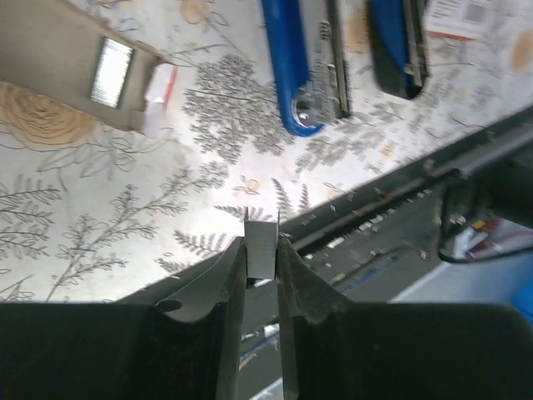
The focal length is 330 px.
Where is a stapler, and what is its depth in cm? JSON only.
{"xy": [304, 35], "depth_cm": 17.1}
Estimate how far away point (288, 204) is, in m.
0.23
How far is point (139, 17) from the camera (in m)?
0.15
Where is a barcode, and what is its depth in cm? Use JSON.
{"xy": [476, 14], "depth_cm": 23.5}
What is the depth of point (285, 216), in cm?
23.6
